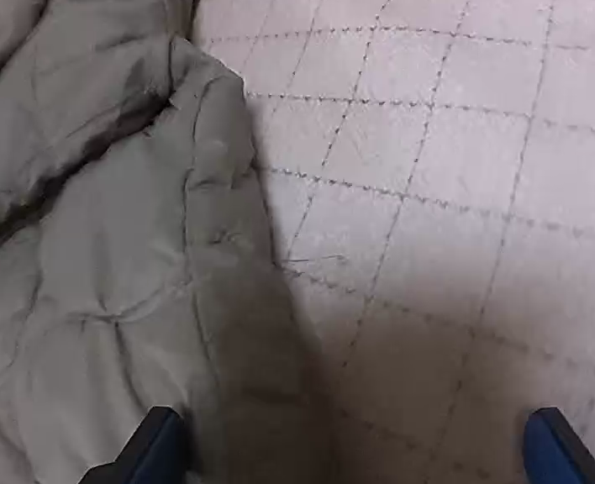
Query: I'd like to know the distance between point (87, 347) and point (463, 109). [centimeters]
Result: The Euclidean distance from point (87, 347) to point (463, 109) measures 14.2 centimeters.
Query: What is the distance between the camera and point (87, 347) (centimeters)?
Result: The distance from the camera to point (87, 347) is 15.3 centimeters.
Query: is point (251, 333) behind point (50, 386) depth-wise
(Y/N)
Result: N
Query: Depth reading at point (57, 401) (centimeters)?
Result: From the lens, point (57, 401) is about 15.5 centimeters away.
